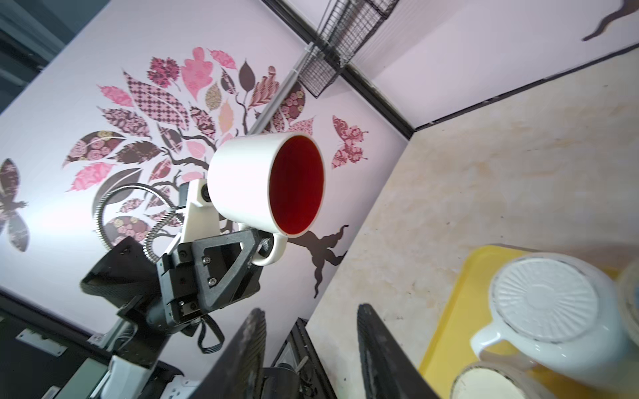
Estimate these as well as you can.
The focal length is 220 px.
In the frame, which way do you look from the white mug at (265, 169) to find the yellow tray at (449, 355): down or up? down
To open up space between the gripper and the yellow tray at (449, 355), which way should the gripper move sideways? left
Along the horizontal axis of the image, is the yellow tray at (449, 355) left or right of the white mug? right
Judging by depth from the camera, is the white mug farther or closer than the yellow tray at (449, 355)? closer
